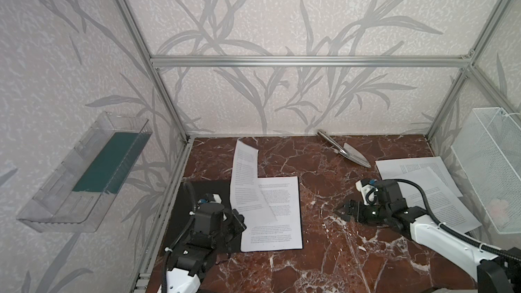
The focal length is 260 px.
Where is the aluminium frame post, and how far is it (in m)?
(178, 121), 1.174 m
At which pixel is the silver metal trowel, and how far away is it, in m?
(349, 150), 1.168 m
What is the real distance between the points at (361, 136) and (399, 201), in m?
0.59
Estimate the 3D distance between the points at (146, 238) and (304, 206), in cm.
60.4
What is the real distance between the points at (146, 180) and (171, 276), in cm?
58.4
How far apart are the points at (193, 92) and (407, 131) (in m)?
1.02
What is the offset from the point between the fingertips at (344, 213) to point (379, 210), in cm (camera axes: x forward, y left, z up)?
-11.7, -7.9, 3.3
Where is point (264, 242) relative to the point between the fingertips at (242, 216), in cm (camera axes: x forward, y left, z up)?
8.9, -5.9, -11.0
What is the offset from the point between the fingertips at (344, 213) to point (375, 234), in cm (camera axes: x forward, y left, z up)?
5.6, -12.1, -8.9
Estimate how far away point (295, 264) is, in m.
0.86
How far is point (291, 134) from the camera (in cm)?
126.8
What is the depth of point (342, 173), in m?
1.10
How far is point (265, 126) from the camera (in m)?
1.24
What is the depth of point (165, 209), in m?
1.02
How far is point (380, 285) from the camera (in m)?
0.82
